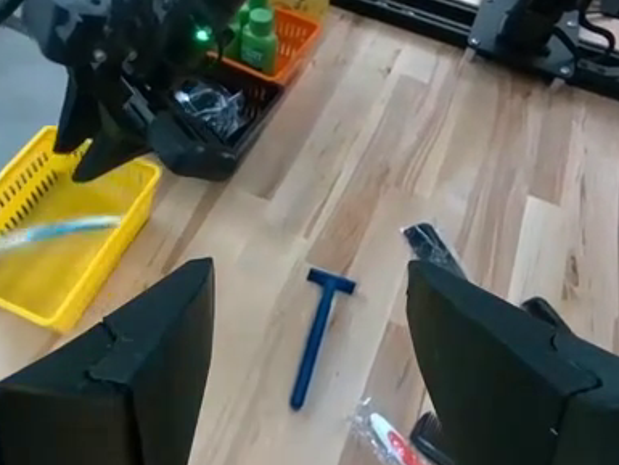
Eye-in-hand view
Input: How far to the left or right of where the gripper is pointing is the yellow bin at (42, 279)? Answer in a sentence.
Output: The TCP must translate sideways to align with the yellow bin, by 190 mm left.
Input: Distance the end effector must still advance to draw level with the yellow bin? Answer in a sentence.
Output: Only counting the approach direction, the yellow bin is forward of the fingertip plane by 274 mm.
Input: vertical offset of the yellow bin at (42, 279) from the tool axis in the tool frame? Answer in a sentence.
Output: The gripper's vertical error to the yellow bin at (42, 279), expressed in its own frame, is 146 mm down.
